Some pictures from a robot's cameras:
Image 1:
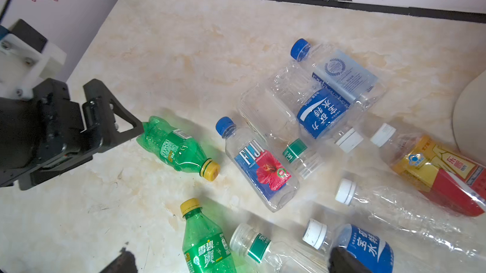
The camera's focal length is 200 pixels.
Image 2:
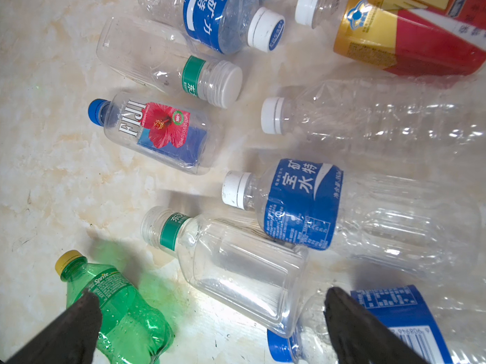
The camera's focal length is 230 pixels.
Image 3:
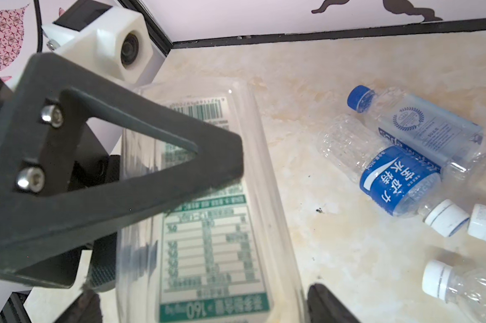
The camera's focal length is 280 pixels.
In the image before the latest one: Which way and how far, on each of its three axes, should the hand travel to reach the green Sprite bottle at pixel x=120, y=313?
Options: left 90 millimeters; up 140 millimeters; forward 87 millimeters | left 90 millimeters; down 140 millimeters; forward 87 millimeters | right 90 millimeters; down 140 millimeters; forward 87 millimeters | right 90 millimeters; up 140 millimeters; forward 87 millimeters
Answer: left 90 millimeters; down 140 millimeters; forward 87 millimeters
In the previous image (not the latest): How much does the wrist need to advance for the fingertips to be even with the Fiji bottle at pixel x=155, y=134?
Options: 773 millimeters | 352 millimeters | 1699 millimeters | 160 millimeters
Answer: 160 millimeters
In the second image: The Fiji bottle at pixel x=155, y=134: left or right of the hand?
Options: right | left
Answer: left
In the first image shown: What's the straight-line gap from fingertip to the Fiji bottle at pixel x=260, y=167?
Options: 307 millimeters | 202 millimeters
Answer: 202 millimeters
